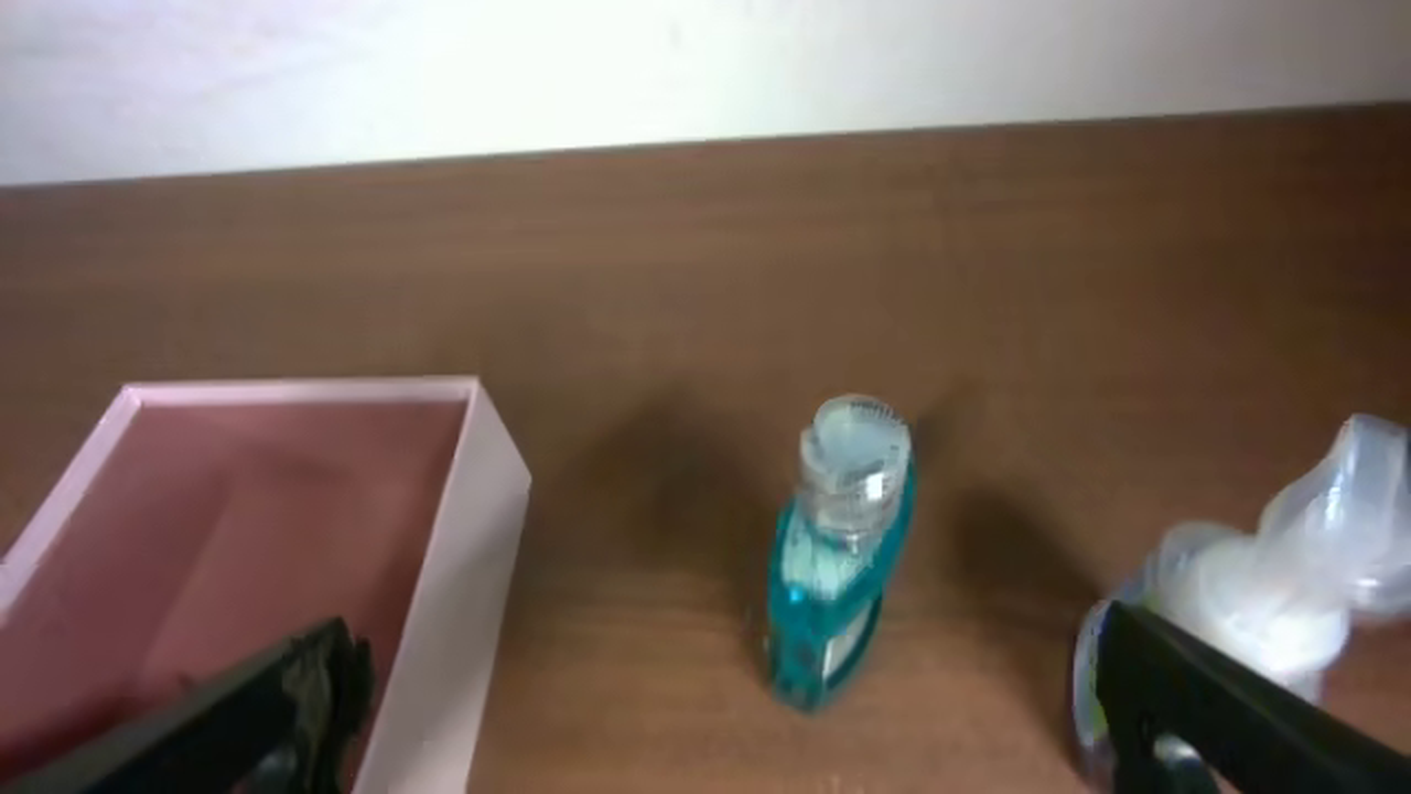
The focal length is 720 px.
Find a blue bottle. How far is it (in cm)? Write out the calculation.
Location: (838, 550)
Edge pixels: (776, 537), (893, 570)
Apparent size = sqrt((893 - 776)^2 + (570 - 537)^2) = 122 px
Actual size ≈ 4.1 cm
Depth = focal length * actual size / apparent size = 720 * 4.1 / 122 = 24.2 cm
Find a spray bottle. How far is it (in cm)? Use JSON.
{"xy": [1277, 585], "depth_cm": 20.1}
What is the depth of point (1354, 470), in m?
0.18
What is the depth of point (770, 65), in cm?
55.4
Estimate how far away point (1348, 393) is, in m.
0.40
